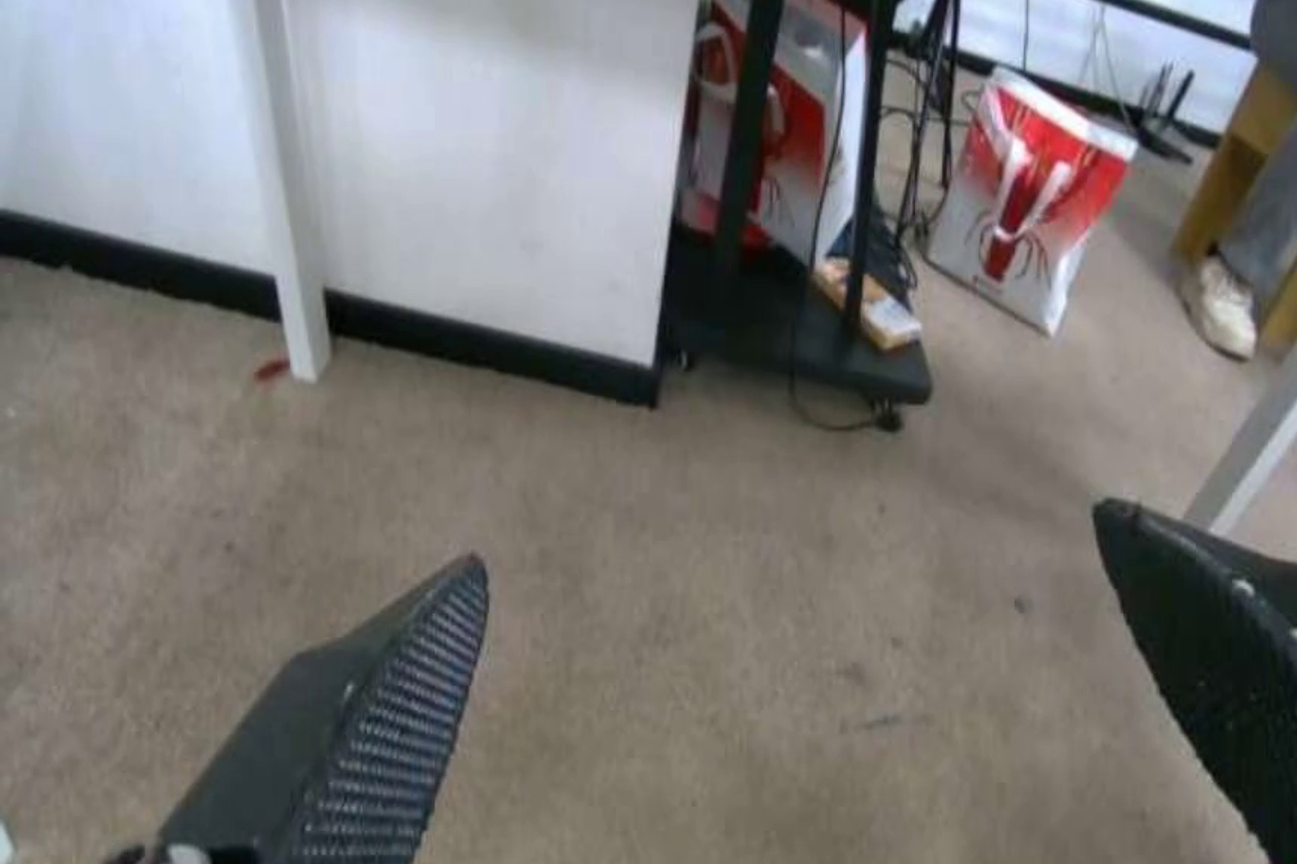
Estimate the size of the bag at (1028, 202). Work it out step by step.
Physical size ~ 26.8 cm
Edges: (956, 171), (1090, 229)
Apparent size = sqrt((1090 - 956)**2 + (229 - 171)**2) = 146 px
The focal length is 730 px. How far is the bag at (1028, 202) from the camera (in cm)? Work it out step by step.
Distance from the camera = focal length * physical size / apparent size = 730 * 26.8 / 146 = 134.0 cm
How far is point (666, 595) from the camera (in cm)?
83.3
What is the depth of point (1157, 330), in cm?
165.0
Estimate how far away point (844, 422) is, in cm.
112.7
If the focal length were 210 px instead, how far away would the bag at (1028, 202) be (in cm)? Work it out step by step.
Distance from the camera = focal length * physical size / apparent size = 210 * 26.8 / 146 = 38.5 cm
